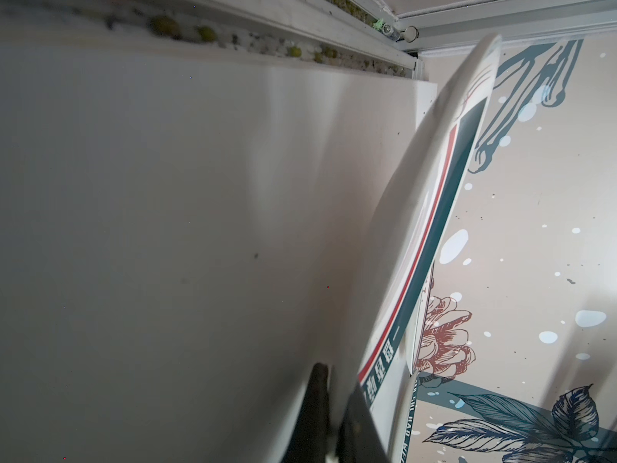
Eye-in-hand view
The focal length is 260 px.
Query: Estimate the true distance between the point at x=419, y=368 and the point at x=523, y=367.
a) 180 mm
b) 88 mm
Result: a
Query: Looking at this photo, what's the depth of the point at x=611, y=265?
a) 303 mm
b) 469 mm
c) 725 mm
d) 1122 mm
Result: a
Query: Give the depth of the point at x=450, y=23 relative to the camera.
a) 262 mm
b) 504 mm
Result: a
Query: Who's farther from the camera here, the point at x=577, y=402 or the point at x=508, y=196?
a) the point at x=508, y=196
b) the point at x=577, y=402
Result: b
